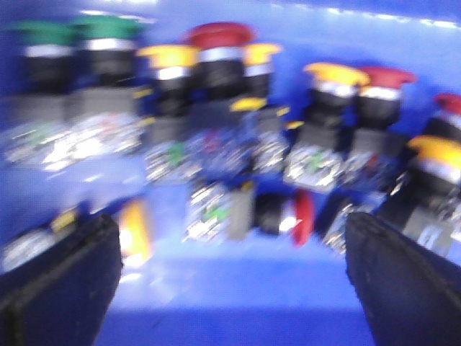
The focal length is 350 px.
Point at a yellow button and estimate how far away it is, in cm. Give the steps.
Position in the image: (166, 55)
Endpoints: (148, 57), (197, 54)
Span in the image = √((197 − 148)² + (57 − 54)²) = 49 px
True span ≈ 2.7 cm
Distance from the camera = focal length × true span / span in the image = 350 × 2.7 / 49 = 19.3 cm
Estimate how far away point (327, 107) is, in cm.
21.5
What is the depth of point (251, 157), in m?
0.190
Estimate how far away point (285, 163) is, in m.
0.219
